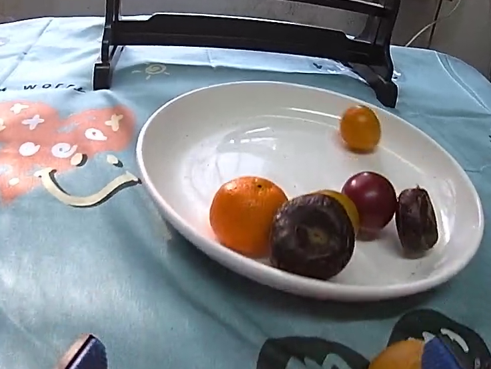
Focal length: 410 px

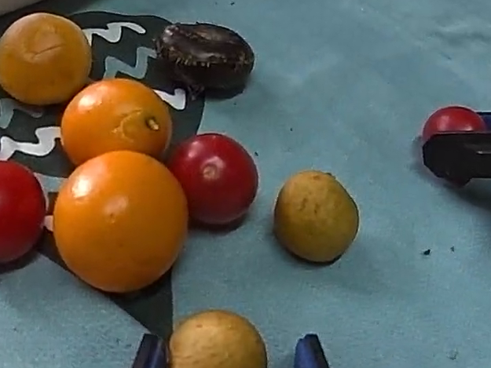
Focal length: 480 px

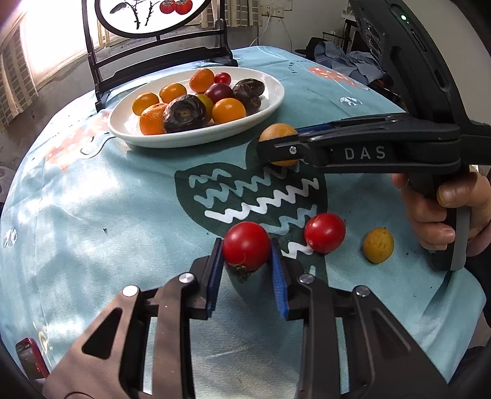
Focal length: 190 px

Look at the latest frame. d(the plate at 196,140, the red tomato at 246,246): 11.2 cm.
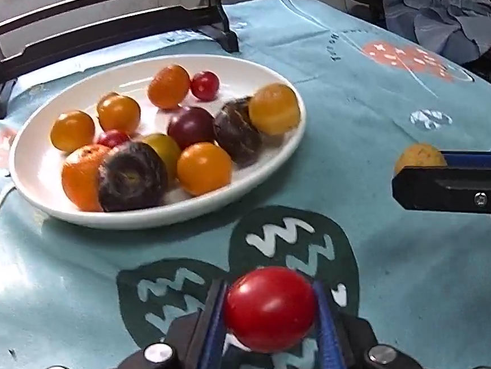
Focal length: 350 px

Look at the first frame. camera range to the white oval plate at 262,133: 35.2 cm.
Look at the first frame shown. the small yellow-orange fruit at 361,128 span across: 3.8 cm.
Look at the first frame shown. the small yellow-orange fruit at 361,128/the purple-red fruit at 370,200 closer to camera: The purple-red fruit.
